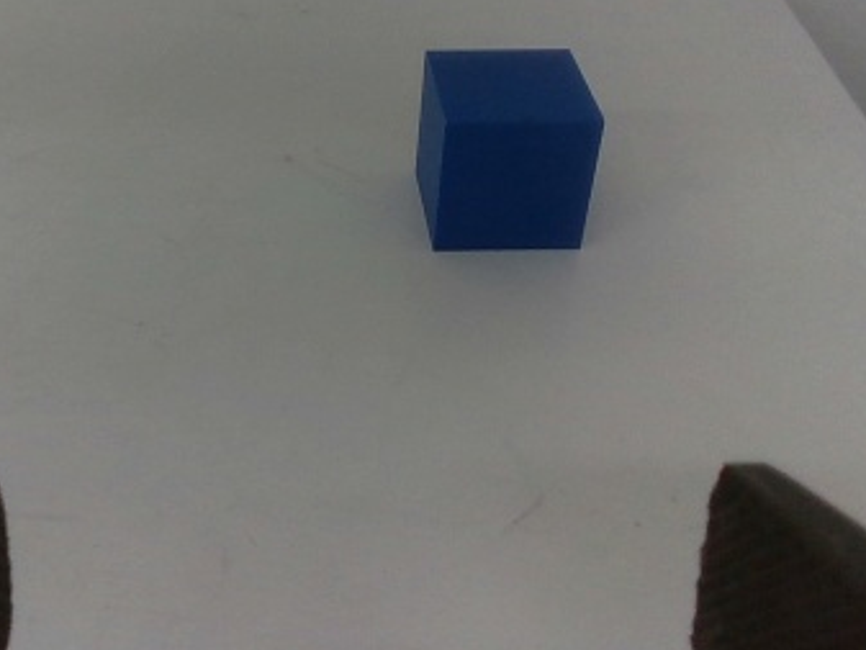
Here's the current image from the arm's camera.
(1) the small matte dark-blue cube, width
Solution: 5.9 cm
(2) Give the depth of the small matte dark-blue cube relative to the camera.
Solution: 37.0 cm
